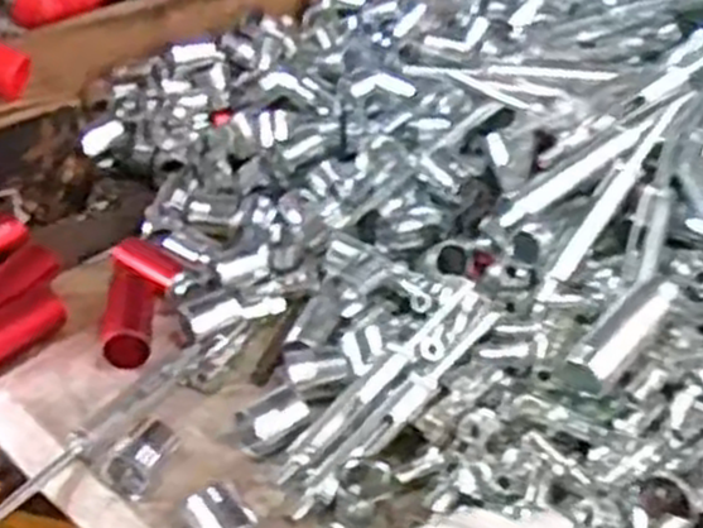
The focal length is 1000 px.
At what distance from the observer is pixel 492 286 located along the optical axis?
1.952ft

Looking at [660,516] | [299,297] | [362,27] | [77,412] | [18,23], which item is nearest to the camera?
[660,516]

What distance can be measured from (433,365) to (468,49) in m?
0.32

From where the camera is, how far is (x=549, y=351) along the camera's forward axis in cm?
52.1

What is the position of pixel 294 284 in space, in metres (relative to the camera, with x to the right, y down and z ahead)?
(-0.037, 0.014, 0.645)

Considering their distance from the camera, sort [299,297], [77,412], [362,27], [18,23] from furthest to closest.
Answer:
[362,27] > [18,23] > [299,297] > [77,412]

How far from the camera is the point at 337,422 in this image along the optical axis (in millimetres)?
536

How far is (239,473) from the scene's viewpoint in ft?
1.75

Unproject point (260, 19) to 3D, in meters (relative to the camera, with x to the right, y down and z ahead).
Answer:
(-0.080, -0.215, 0.874)

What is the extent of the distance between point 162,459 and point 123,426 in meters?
0.04

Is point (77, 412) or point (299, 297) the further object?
point (299, 297)

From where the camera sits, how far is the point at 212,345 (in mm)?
597

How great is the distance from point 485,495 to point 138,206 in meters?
0.37

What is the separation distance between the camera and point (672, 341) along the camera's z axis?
0.50 m

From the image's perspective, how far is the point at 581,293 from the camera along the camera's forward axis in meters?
0.56

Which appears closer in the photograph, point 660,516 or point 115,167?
point 660,516

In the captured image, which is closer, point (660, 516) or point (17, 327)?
point (660, 516)

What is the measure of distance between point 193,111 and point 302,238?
0.18m

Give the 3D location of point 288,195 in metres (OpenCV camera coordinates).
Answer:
(-0.046, -0.050, 0.720)

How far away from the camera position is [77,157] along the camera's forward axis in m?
0.72

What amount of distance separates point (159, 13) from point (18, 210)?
0.22 metres

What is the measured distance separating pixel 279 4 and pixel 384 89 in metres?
0.20

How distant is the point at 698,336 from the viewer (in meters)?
0.51
